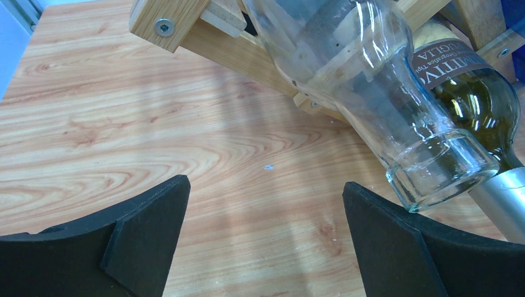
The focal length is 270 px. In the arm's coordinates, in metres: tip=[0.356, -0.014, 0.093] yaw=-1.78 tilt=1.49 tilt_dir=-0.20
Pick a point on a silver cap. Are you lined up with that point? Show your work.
Silver cap: at (498, 194)
Going straight down, the gripper lands at: (272, 232)
Gap right in the image ≈ 0.121 m
Gap up in the image ≈ -0.008 m (measured in the arm's xy plane; from this camera angle, the point appears above the landing spot)
Image right, in the arm's axes = (cos(yaw), sin(yaw)) = (cos(-1.78), sin(-1.78)) = (-0.208, -0.978)
Image up, in the arm's axes = (-sin(yaw), cos(yaw)) = (0.978, -0.208)
Move = gap right × image right + gap up × image up = 0.121 × (-0.208, -0.978) + (-0.008) × (0.978, -0.208) = (-0.033, -0.117) m
Goal = tip + move = (0.356, -0.014) + (-0.033, -0.117) = (0.323, -0.131) m
Length of the move = √((-0.033)² + (-0.117)²) = 0.122 m
Lined up (within 0.02 m)? 0.122 ≥ 0.02, so no
